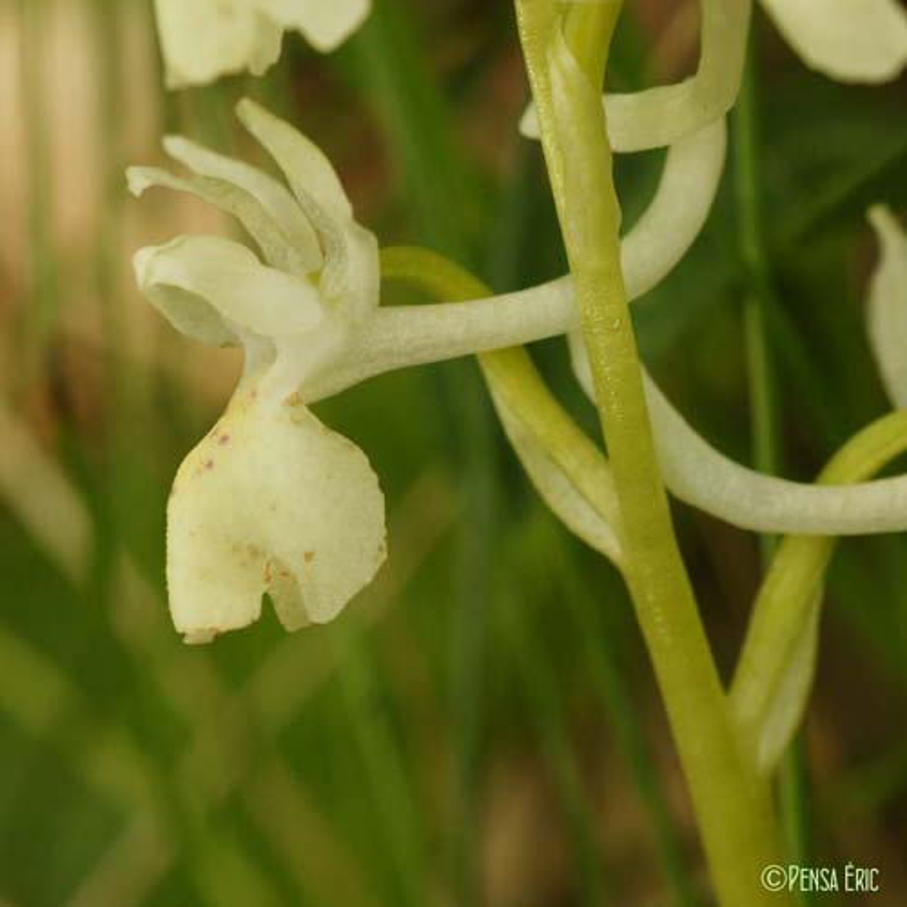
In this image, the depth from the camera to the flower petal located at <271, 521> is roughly 10.8 centimetres.
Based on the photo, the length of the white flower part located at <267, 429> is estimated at 2.0 centimetres.
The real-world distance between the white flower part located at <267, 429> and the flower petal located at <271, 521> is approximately 0.4 centimetres.
